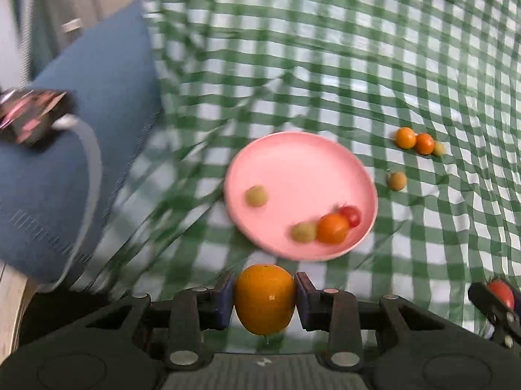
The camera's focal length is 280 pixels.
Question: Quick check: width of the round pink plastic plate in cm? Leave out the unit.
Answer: 19.5

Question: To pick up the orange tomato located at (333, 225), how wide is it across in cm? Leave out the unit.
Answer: 3.8

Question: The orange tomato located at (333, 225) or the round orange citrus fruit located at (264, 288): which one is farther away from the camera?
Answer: orange tomato

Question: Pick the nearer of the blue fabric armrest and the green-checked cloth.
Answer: blue fabric armrest

